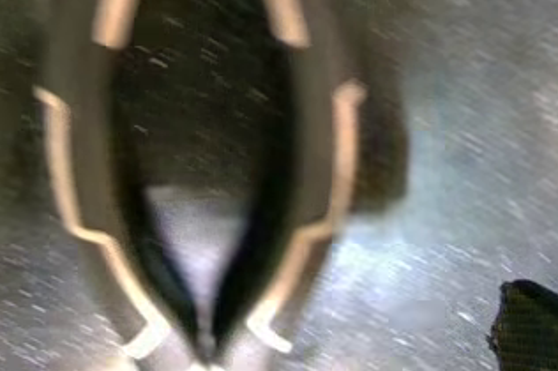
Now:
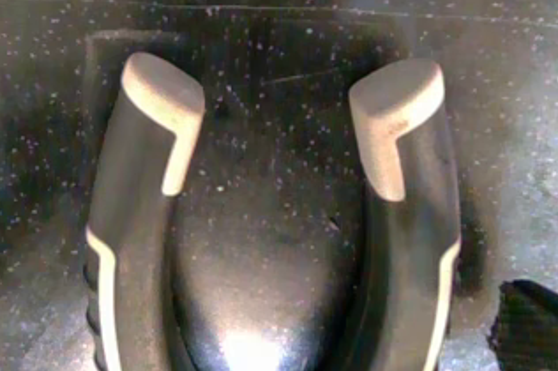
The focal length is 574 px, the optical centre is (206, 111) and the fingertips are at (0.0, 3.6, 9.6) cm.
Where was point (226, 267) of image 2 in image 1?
[168, 136]
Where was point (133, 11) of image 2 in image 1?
out of view
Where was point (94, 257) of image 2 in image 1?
[46, 108]
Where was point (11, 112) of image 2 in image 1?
out of view
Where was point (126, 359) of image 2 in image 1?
[81, 203]
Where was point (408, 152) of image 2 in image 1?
[303, 1]
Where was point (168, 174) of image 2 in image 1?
[97, 23]
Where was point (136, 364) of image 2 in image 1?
[92, 210]
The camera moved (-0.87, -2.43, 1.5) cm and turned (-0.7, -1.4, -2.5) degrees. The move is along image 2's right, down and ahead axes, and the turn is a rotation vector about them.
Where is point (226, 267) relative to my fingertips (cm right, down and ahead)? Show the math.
Match in image 1: (168, 136)
Lens distortion: small
Without the rotation = (168, 136) rotated by (0.7, 1.4, 2.5) degrees = (181, 128)
Shift in y = 128 − 267 = -139 px
Pixels from centre = 128 − 111 = 17 px
Depth = (focal length × move down − pixels from centre × move ahead) ÷ shift = (574 × (-2.43) − 17 × 1.5) ÷ (-139) = (-1394.82 − 25.5) ÷ (-139) = -1420.32 ÷ (-139) = 10.2 cm
Right of the camera = (x − centre x) × depth ÷ focal length = (226 − 206) × 10.2 ÷ 574 = 0.4 cm
Down from the camera = (y − centre y) × depth ÷ focal length = (267 − 111) × 10.2 ÷ 574 = 2.8 cm
From the fingertips = (right, down, depth) − fingertips = (0.4, 2.8, 10.2) − (0.0, 3.6, 9.6) = (0.4, -0.8, 0.6) cm
Would the fingertips close on that exact spot? maybe
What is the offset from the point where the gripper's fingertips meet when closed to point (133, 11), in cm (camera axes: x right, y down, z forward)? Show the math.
Match in image 1: out of view, so can't triangulate
Depth by eye ≈ 8.6 cm
Right of the camera = (x − centre x) × depth ÷ focal length = (133 − 206) × 8.6 ÷ 574 = -1.1 cm
Down from the camera = (y − centre y) × depth ÷ focal length = (11 − 111) × 8.6 ÷ 574 = -1.5 cm
From the fingertips = (right, down, depth) − fingertips = (-1.1, -1.5, 8.6) − (0.0, 3.6, 9.6) = (-1.1, -5.1, -1.0) cm
Would the fingertips close on that exact spot? no
